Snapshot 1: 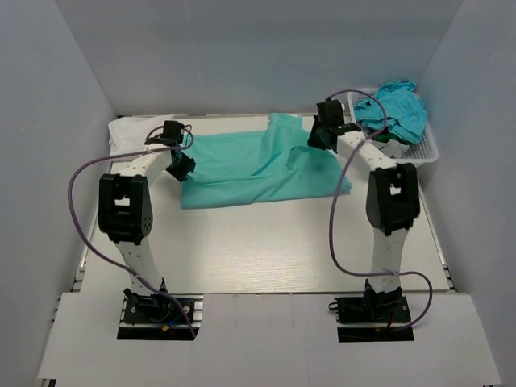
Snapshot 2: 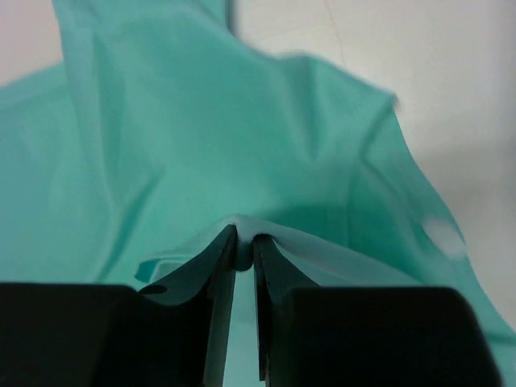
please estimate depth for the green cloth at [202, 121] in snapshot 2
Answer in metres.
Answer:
0.24m
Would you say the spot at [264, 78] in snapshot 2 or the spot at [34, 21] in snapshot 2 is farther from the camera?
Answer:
the spot at [34, 21] in snapshot 2
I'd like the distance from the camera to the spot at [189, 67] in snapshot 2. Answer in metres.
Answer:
0.24m
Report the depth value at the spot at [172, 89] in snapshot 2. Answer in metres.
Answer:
0.25m
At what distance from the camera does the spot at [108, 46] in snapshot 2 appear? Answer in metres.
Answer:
0.25m
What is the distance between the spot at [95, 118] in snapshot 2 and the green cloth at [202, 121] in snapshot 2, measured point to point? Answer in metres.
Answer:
0.10m
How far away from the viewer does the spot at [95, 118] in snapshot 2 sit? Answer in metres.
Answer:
0.26m
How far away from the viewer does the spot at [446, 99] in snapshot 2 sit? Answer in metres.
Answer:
0.20m
